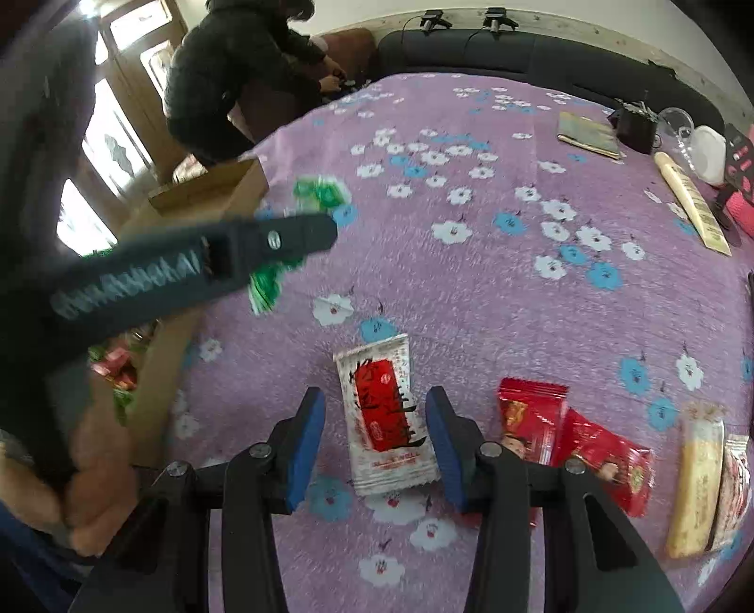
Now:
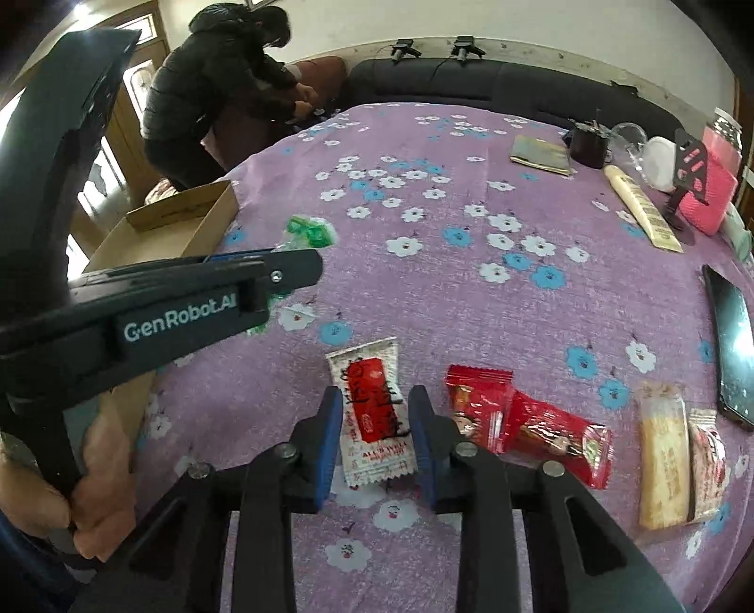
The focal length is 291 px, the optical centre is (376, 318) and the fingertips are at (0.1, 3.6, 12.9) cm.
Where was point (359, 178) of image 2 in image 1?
[398, 153]
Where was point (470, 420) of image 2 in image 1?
[522, 443]
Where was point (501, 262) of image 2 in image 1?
[556, 255]
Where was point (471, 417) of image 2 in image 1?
[524, 439]
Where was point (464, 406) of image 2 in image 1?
[517, 426]
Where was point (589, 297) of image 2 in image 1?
[644, 301]
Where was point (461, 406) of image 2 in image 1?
[512, 426]
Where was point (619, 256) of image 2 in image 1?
[673, 256]
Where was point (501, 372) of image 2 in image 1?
[556, 386]
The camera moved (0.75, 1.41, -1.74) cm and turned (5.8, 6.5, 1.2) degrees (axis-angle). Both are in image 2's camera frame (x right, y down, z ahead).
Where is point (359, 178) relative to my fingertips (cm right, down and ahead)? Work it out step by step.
In image 1: (398, 153)
Lens distortion: too large to triangulate
Depth ≈ 28.7 cm
Right of the camera ≈ -1.8 cm
Down from the camera ≈ -15.0 cm
Offset = (right, down, depth) - fingertips = (-1.8, -15.0, 28.7) - (0.1, 3.6, 12.9) = (-1.9, -18.6, 15.8) cm
Between the fingers? no
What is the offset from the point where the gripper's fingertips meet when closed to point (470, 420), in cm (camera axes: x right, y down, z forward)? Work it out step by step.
In image 1: (522, 443)
Lens distortion: too large to triangulate
Depth ≈ 11.4 cm
Right of the camera ≈ 4.0 cm
Down from the camera ≈ 4.4 cm
Offset = (right, down, depth) - fingertips = (4.0, 4.4, 11.4) - (0.1, 3.6, 12.9) = (3.9, 0.8, -1.5) cm
Between the fingers? maybe
